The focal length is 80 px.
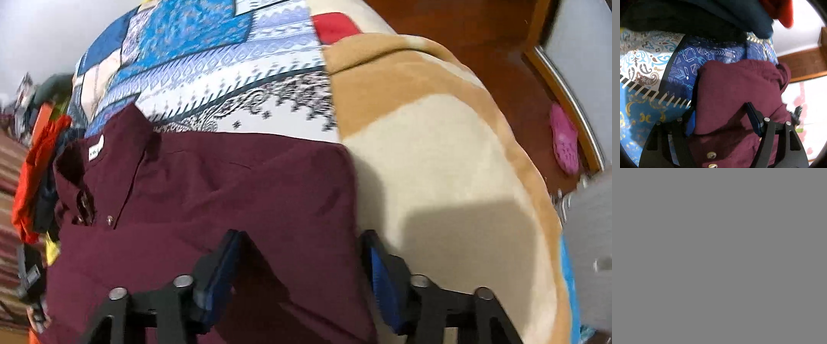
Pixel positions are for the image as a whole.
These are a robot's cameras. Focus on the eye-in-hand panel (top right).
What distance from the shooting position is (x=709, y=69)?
0.333 feet

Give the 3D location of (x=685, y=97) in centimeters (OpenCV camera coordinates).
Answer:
(-4.7, 1.7, 8.9)

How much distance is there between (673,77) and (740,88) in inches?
3.54

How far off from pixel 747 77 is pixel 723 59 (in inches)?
2.05

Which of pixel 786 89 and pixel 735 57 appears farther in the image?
pixel 786 89

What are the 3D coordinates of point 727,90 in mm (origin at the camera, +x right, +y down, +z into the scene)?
(5, 9, 103)

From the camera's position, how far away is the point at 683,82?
3.48 inches

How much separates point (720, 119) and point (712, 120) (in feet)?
0.034

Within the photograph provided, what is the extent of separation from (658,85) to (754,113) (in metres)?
0.114

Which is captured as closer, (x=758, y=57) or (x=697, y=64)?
(x=697, y=64)

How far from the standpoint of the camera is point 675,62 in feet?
0.285

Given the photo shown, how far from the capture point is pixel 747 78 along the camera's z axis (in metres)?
0.119

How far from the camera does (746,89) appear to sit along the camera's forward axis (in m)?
0.115

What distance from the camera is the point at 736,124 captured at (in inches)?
3.89

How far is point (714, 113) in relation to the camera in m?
0.093

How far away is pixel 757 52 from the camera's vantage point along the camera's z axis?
165 millimetres

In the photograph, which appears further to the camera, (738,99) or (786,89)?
(786,89)
